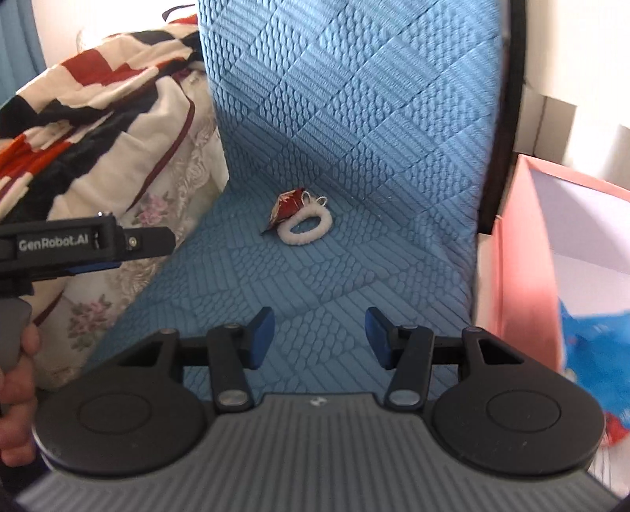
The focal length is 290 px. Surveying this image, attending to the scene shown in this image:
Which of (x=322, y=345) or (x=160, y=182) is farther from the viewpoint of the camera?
(x=160, y=182)

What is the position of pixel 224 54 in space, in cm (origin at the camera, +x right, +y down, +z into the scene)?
(-12.0, -24.5, 29.0)

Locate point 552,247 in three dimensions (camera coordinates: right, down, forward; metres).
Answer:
(0.274, -0.003, 0.264)

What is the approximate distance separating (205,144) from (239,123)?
0.208ft

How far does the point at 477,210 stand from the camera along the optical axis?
0.997 ft

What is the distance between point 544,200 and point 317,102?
10.81 inches

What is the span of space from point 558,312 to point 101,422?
189 mm

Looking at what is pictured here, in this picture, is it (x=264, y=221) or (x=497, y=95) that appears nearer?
(x=497, y=95)

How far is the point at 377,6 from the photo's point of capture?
0.208m

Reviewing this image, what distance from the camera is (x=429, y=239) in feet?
1.015

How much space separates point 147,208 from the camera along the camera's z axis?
314mm

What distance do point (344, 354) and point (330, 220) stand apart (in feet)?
0.537

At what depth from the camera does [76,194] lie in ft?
0.728

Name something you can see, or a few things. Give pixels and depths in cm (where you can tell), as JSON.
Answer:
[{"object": "blue bag", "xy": [595, 355]}, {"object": "white fluffy hair tie", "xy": [306, 225]}, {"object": "blue quilted seat cushion", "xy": [315, 276], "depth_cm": 29.4}, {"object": "pink box", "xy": [528, 260], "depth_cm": 18.0}, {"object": "small red snack packet", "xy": [286, 206], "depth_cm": 34.3}]

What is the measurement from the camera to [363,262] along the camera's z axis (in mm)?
300

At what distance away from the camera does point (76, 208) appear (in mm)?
221

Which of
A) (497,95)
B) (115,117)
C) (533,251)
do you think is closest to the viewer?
(533,251)

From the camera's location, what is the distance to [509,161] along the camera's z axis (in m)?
0.263
